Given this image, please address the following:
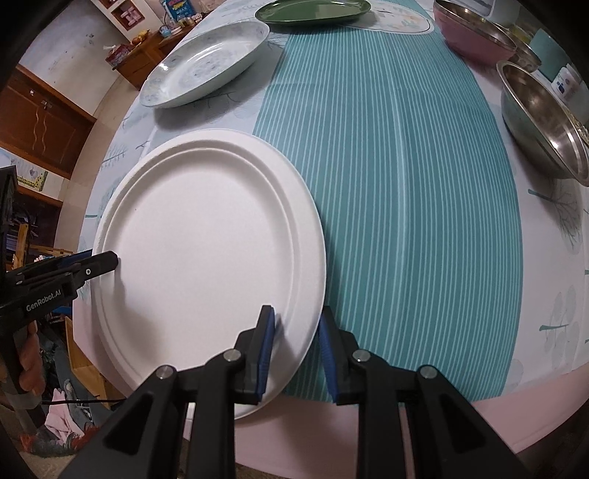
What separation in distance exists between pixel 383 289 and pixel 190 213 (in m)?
0.146

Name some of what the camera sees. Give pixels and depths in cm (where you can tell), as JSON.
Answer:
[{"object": "teal striped runner", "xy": [398, 158], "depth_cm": 13.9}, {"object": "pink bowl", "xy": [475, 35]}, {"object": "steel bowl", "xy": [541, 118]}]

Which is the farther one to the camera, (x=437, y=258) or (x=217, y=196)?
(x=217, y=196)

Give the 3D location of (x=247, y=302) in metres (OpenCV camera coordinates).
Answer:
(-0.030, 0.030, 0.137)

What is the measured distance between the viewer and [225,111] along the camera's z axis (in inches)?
6.95

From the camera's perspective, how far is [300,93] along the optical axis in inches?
6.45

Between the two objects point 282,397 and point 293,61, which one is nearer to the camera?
point 282,397

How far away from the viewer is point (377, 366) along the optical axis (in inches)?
2.80

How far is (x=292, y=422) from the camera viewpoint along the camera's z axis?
0.411ft

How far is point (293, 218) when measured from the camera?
127 mm

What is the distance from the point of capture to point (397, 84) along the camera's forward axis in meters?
0.149

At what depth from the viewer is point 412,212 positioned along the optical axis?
132 mm

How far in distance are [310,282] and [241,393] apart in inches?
2.68

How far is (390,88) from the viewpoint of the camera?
14.9 centimetres

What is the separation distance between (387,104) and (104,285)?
12.00 inches

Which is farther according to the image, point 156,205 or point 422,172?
point 156,205

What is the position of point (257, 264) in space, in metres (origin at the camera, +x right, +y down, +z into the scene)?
(-0.024, 0.007, 0.139)

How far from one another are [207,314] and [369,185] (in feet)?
0.459
